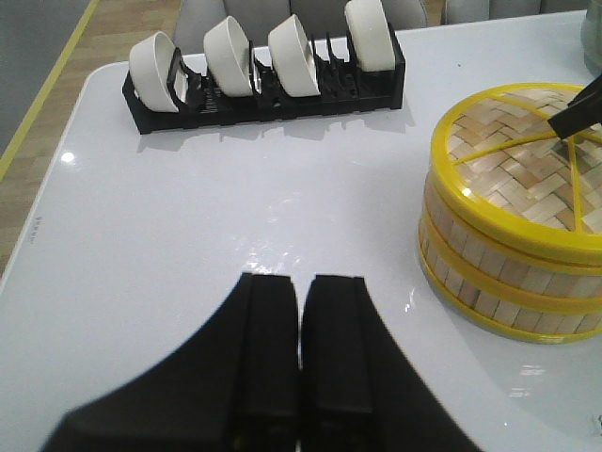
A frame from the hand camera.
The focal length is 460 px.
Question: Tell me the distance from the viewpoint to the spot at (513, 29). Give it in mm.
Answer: approximately 819mm

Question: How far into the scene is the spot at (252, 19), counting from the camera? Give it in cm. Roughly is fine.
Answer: approximately 94cm

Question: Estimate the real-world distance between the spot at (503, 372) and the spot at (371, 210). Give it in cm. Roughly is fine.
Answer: approximately 23cm

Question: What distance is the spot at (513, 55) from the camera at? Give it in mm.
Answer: approximately 769mm

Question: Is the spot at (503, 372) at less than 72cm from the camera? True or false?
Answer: true

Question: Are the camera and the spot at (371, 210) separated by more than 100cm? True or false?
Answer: false

